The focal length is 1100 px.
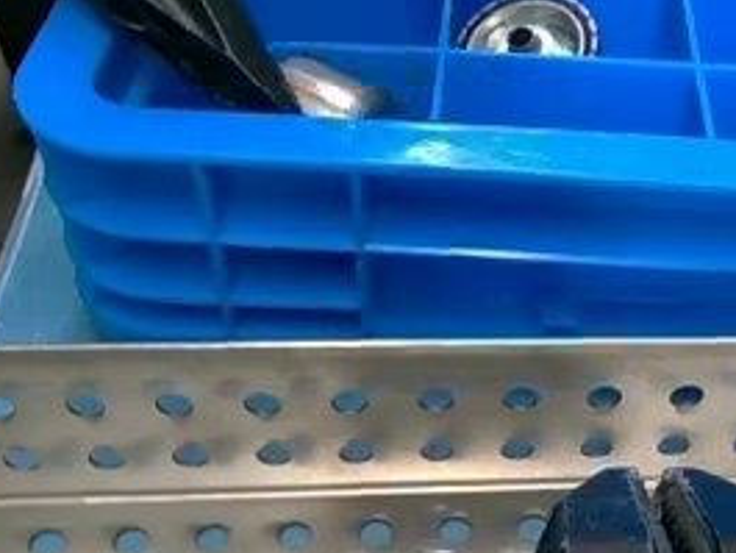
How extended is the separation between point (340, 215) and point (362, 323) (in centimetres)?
2.9

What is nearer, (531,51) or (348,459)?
(348,459)

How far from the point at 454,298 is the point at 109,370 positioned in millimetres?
66

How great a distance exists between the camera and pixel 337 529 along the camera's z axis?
0.211 meters

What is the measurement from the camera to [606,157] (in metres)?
0.189

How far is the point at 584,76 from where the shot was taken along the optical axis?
0.242m

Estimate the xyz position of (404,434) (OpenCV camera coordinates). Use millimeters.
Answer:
(7, 30, 207)

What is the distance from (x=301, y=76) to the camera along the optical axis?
0.807 feet

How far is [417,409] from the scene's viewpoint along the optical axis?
0.203 metres

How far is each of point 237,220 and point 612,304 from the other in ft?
0.243

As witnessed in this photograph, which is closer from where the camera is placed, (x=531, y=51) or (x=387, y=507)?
(x=387, y=507)

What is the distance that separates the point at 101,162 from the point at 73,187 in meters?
0.014

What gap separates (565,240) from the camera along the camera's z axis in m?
0.201

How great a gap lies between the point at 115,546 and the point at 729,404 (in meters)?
0.119

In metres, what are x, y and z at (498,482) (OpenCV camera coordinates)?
(0.026, 0.041, 0.214)

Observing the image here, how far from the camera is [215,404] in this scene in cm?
20.3

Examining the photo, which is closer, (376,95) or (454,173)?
(454,173)

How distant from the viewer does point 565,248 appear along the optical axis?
7.90 inches

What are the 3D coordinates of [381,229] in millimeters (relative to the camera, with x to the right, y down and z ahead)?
(3, -8, 204)

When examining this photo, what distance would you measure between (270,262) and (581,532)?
0.481 feet

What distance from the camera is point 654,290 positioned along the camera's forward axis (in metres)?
0.211
